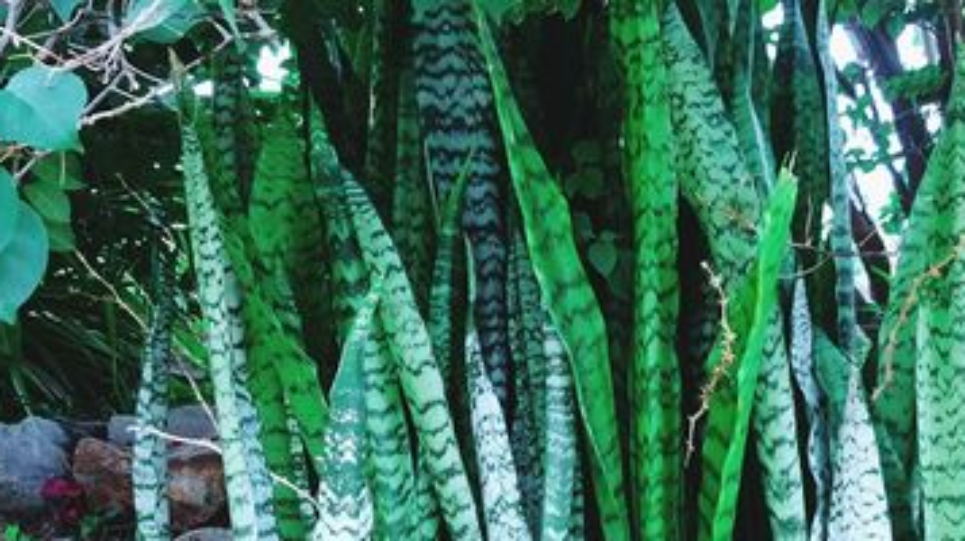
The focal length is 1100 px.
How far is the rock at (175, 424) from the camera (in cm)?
215.4
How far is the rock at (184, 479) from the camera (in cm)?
187.9
